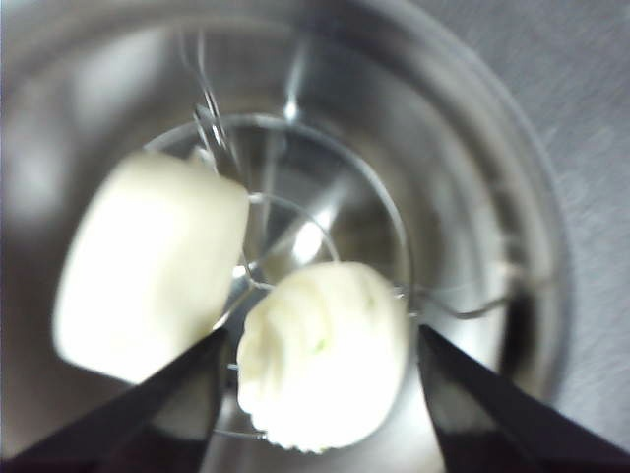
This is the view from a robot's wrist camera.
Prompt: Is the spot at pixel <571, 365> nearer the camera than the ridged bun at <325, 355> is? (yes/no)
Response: no

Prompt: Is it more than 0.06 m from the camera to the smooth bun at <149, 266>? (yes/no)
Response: yes

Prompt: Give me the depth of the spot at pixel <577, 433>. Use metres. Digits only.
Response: 0.072

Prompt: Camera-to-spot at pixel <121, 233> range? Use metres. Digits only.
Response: 0.106

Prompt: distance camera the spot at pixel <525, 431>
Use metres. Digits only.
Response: 0.073

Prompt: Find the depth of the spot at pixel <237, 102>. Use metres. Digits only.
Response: 0.219

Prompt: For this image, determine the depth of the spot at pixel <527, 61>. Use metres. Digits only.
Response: 0.222

